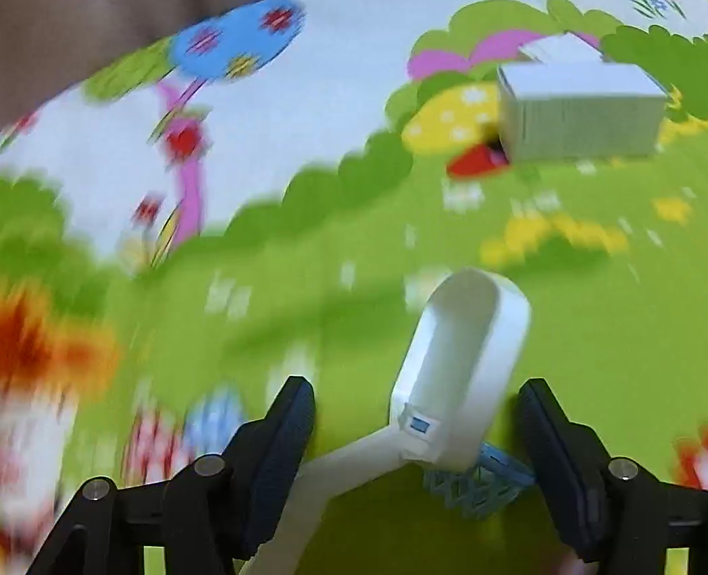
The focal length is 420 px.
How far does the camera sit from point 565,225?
0.525ft

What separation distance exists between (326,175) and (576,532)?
19.4cm

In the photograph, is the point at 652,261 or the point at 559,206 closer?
the point at 652,261

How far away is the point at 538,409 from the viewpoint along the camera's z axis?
95 mm

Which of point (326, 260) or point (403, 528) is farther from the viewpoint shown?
point (326, 260)

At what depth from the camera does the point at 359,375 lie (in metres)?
0.142

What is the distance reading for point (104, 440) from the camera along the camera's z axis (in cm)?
14.5

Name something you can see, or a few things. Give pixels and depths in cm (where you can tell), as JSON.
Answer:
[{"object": "long handle", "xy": [314, 511], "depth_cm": 10.8}, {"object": "small blue net", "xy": [479, 481]}, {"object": "white plastic toy", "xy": [456, 376]}, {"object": "green cartoon cloth", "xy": [659, 282], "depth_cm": 13.2}, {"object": "white carton", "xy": [581, 117], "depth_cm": 16.1}]

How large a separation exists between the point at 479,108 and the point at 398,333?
0.506 feet

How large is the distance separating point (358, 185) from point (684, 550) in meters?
0.205

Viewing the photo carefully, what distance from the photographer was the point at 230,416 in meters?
0.143

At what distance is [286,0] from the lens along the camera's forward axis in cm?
24.8

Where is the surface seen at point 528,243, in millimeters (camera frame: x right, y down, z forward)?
(70, -18, 158)

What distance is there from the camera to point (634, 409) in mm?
108

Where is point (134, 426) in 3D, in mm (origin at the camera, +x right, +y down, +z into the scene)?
(-91, 56, 147)

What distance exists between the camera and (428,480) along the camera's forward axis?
0.112 meters

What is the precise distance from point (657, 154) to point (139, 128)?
0.314 metres

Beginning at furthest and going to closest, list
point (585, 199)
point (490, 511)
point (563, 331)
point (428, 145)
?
point (428, 145) > point (585, 199) > point (563, 331) > point (490, 511)
